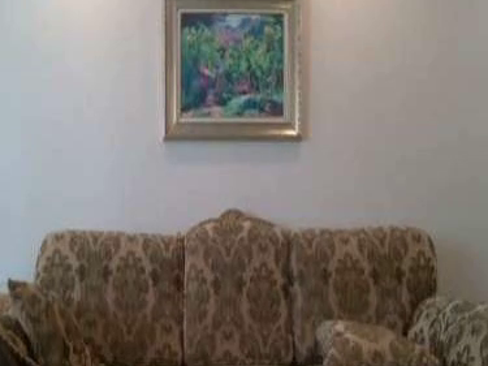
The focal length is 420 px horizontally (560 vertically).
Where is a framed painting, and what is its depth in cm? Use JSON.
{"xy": [232, 42], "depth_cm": 246.6}
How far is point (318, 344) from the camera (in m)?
1.973
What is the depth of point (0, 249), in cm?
240.7
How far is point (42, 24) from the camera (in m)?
2.458
